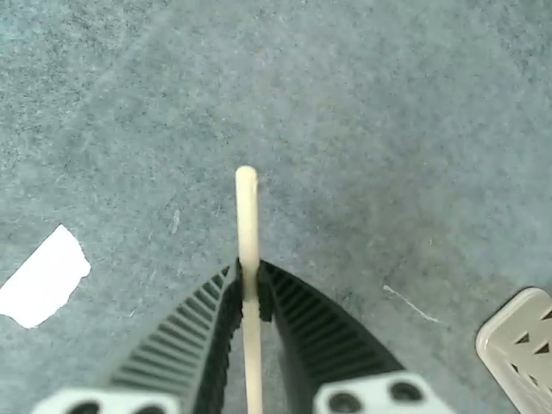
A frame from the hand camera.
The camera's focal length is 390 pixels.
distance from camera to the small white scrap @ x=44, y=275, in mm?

The z-distance from the camera to the small white scrap @ x=44, y=275 is 237 millimeters.

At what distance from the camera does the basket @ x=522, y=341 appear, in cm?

The distance between the lens and the basket @ x=522, y=341 is 27.4 centimeters.

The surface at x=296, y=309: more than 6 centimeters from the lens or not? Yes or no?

yes

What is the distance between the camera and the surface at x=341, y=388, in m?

Relative to the camera, the surface at x=341, y=388 sits at a depth of 0.075 meters.

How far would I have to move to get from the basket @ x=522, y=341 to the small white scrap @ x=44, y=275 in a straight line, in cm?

A string stretched from the basket @ x=522, y=341 to the small white scrap @ x=44, y=275 would measure 32.0 centimeters.

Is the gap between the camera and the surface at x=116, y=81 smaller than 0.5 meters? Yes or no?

yes

